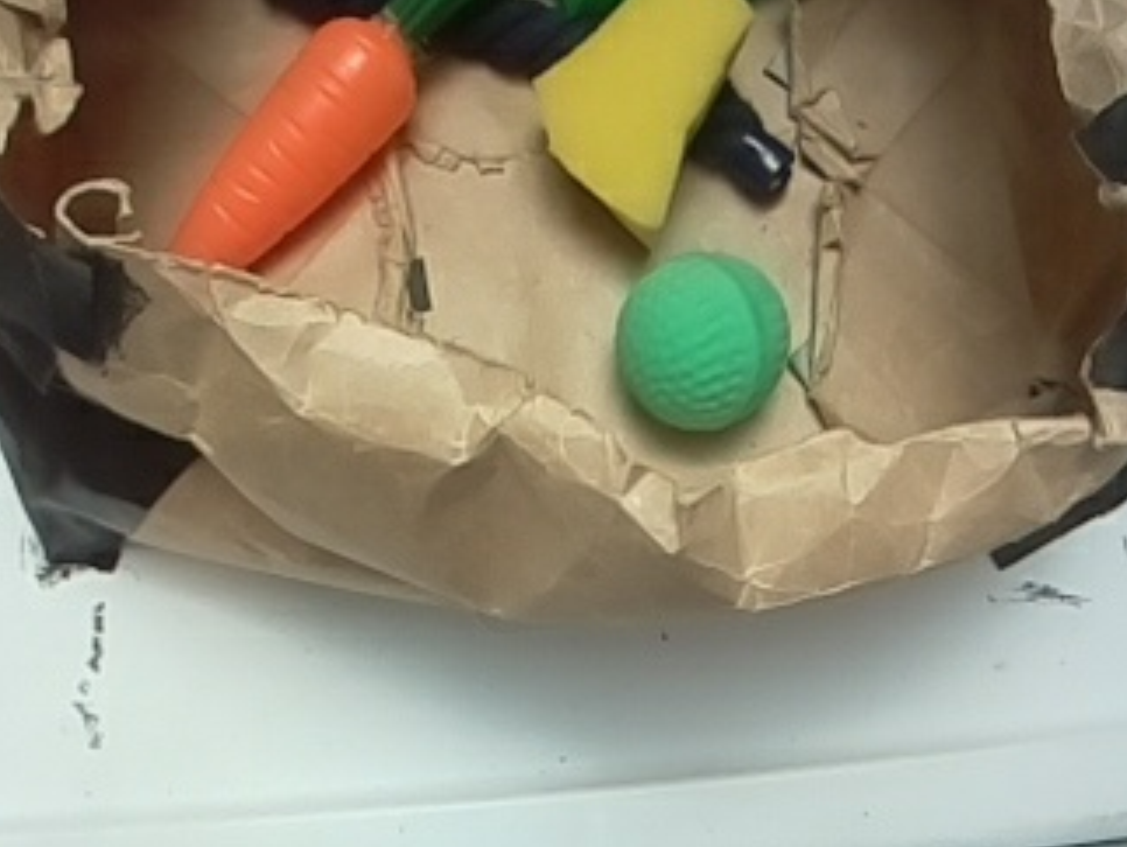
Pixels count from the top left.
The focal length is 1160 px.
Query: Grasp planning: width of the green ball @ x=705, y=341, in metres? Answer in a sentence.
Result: A grasp on the green ball @ x=705, y=341 requires a jaw opening of about 0.040 m.
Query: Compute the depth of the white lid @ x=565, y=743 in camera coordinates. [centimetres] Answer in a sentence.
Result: The estimated depth of the white lid @ x=565, y=743 from the camera is 28.0 cm.
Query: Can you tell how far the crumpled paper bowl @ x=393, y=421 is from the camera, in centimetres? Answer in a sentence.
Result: Measured from the camera, the crumpled paper bowl @ x=393, y=421 is 18.6 cm away.
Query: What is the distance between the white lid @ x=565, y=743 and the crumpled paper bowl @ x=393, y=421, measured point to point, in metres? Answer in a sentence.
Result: In the real scene, the white lid @ x=565, y=743 and the crumpled paper bowl @ x=393, y=421 are separated by 0.118 m, point to point.
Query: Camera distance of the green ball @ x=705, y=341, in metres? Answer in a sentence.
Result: The camera is separated from the green ball @ x=705, y=341 by 0.263 m.
